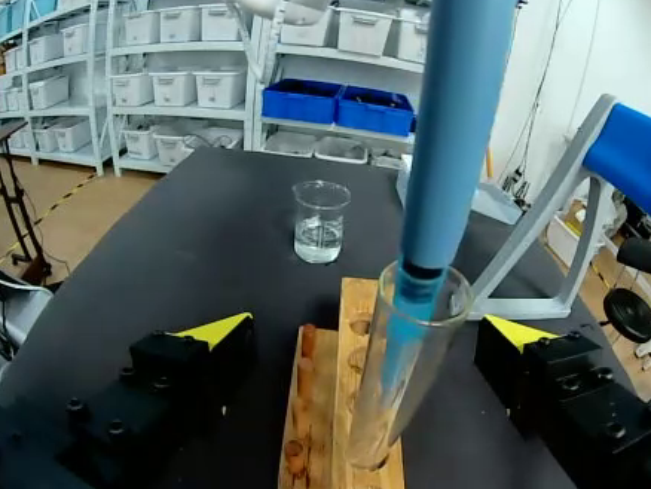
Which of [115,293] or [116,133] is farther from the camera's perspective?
[116,133]

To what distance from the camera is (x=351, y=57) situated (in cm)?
141.3

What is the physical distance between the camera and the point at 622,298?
876 mm

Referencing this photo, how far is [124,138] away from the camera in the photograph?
2.068m

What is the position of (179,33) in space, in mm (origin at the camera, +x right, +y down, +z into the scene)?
(-959, -1234, 1448)

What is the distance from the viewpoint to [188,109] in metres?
1.698

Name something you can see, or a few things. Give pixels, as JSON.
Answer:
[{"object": "clear glass test tube", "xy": [394, 384]}]

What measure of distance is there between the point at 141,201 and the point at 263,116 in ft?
4.503

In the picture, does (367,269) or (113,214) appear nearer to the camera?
(367,269)

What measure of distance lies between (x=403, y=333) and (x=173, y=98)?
6.963 ft

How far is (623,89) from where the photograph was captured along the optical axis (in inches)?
62.49

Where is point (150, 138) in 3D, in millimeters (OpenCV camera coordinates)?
(-1271, -697, 1894)

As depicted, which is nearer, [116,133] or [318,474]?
[318,474]

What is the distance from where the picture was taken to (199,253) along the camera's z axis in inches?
14.71

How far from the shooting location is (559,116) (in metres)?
1.899

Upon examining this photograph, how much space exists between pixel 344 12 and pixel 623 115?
149.3 centimetres

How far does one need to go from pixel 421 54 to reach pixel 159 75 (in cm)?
158.3

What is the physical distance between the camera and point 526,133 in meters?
2.013
